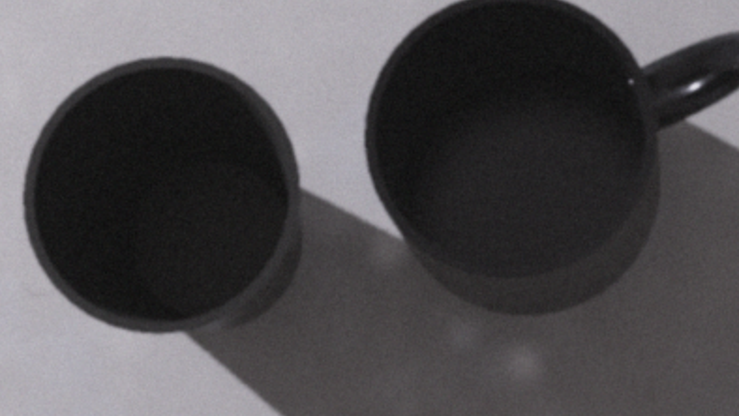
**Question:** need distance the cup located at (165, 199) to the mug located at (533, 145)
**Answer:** 11.0 centimeters

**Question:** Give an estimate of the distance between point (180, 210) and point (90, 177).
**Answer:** 4.6 centimeters

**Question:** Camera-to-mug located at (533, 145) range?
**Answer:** 80.6 centimeters

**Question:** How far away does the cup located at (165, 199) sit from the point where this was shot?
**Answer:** 81.7 centimeters

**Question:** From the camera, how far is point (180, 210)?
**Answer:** 81.6 centimeters

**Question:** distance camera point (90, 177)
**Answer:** 77.6 centimeters

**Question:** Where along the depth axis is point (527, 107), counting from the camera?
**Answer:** 80.8 centimeters

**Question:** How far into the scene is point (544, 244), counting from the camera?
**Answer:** 80.1 centimeters

